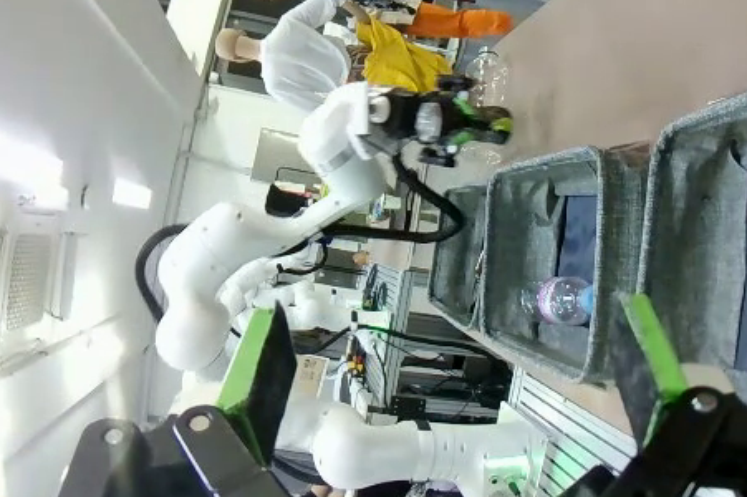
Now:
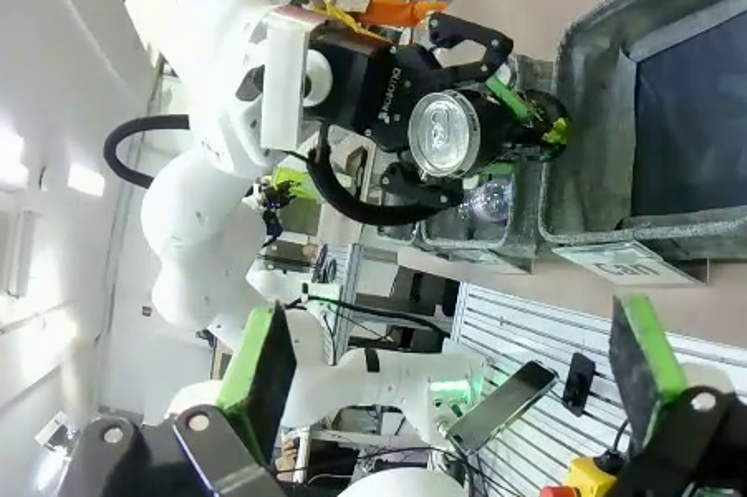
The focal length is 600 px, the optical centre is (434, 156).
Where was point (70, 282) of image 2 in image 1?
[116, 297]
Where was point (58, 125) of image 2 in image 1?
[99, 142]
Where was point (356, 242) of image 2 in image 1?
[408, 269]
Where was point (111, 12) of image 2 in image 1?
[151, 24]
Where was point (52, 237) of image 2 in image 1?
[96, 254]
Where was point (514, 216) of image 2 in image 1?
[594, 352]
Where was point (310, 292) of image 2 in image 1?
[360, 320]
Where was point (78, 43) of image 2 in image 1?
[117, 59]
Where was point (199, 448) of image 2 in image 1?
on the gripper
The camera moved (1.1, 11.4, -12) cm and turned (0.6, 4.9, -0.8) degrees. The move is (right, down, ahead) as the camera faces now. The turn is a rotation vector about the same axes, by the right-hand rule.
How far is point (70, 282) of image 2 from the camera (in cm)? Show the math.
Same point in image 1: (116, 297)
Lens distortion: too large to triangulate
Estimated depth ~ 386.6 cm
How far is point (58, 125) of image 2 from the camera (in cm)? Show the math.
Same point in image 1: (99, 142)
Lens distortion: too large to triangulate
Estimated depth ~ 331.4 cm
